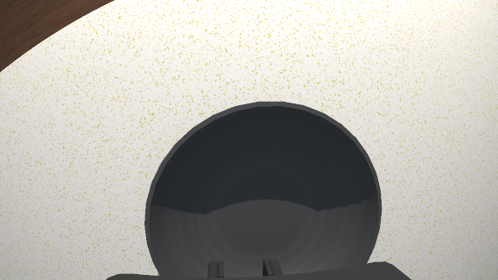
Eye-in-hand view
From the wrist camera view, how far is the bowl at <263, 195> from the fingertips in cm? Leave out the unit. 7.9
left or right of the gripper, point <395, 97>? right
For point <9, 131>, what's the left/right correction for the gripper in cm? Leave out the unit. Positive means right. -21.7
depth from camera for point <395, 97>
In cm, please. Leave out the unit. 19.1
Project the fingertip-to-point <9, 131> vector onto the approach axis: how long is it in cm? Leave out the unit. 8.1
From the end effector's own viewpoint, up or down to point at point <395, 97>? up
